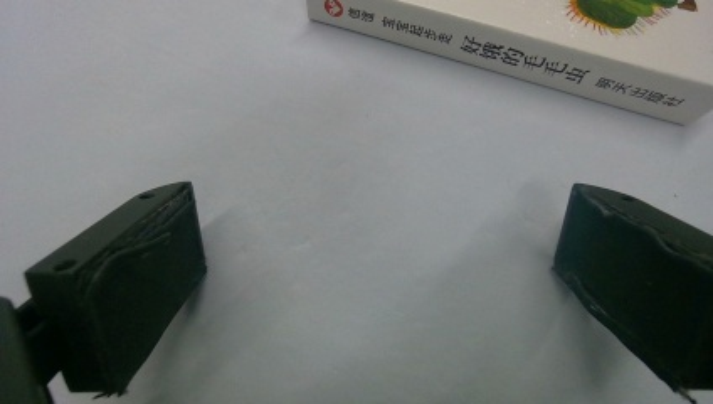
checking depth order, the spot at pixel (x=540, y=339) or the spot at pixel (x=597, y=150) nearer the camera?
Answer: The spot at pixel (x=540, y=339)
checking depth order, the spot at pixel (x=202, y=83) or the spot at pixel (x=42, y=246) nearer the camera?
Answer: The spot at pixel (x=42, y=246)
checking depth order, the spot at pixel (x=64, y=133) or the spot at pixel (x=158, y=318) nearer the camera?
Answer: The spot at pixel (x=158, y=318)
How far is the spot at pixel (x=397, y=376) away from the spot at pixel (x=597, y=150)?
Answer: 90 millimetres
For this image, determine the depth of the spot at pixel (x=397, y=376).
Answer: 87 millimetres
